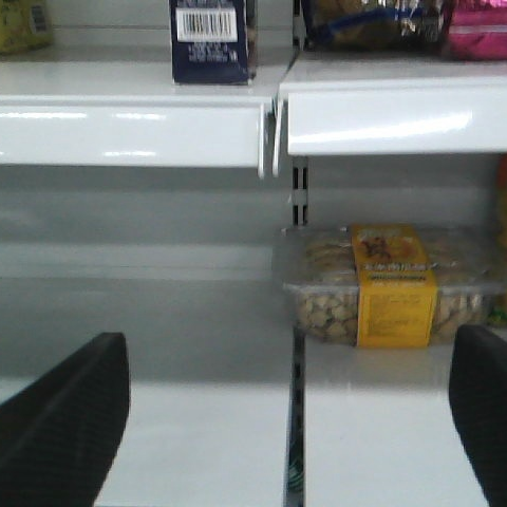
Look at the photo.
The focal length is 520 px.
The gripper's remaining advance to be level with the yellow label at x=395, y=286 is 35.1 cm.
The left/right gap between the gripper fingers and the yellow label at x=395, y=286 measures 10.6 cm right.
